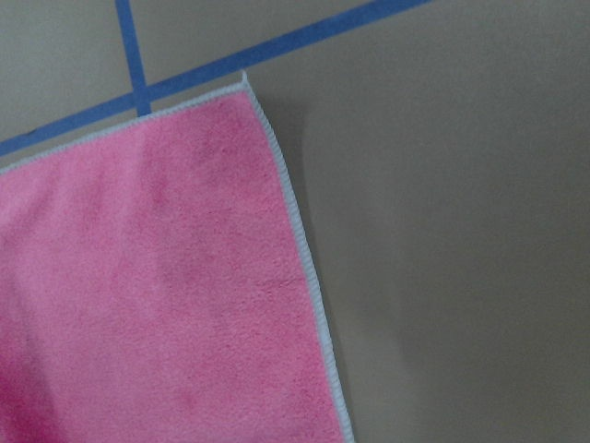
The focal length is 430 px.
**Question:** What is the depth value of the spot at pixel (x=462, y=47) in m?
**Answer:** 0.191

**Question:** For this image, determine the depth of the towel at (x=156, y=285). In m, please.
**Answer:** 0.247

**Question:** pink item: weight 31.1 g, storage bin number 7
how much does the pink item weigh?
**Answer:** the pink item weighs 31.1 g.

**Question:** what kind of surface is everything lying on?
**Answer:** a plain grey surface with blue lines

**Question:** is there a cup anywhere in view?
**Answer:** no, there isn't

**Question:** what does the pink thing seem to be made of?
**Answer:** soft, fuzzy fabric

